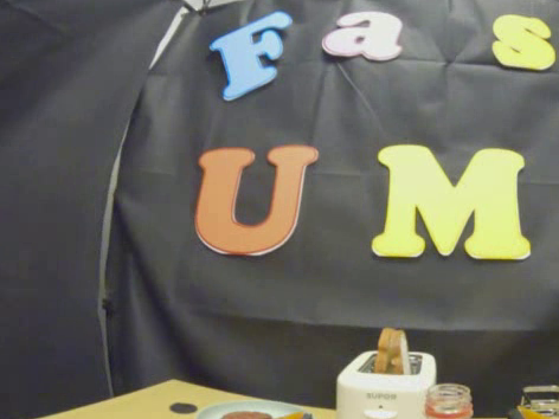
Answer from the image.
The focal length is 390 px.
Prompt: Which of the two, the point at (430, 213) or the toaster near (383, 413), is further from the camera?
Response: point at (430, 213)

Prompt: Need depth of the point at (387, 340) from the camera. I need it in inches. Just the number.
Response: 18.9

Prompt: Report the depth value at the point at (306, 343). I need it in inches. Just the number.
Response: 30.4

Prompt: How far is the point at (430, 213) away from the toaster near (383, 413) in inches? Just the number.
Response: 20.7

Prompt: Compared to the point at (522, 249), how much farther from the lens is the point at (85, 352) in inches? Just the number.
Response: 8.5

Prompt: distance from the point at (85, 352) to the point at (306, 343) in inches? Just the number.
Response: 24.4

